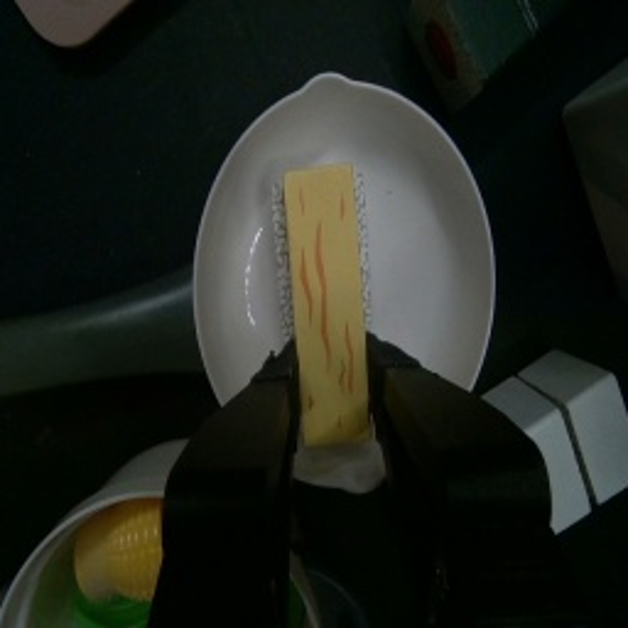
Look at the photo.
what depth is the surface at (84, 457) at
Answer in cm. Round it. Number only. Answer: 18
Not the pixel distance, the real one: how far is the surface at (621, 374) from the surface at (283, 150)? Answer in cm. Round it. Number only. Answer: 18
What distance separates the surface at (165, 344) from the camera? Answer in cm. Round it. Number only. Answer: 15
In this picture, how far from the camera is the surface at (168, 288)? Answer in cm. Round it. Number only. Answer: 15
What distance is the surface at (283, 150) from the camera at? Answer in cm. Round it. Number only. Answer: 15
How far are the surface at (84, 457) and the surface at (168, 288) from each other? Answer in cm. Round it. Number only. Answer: 8
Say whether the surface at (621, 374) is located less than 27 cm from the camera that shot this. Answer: Yes
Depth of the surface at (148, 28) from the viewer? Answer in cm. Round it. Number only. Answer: 16
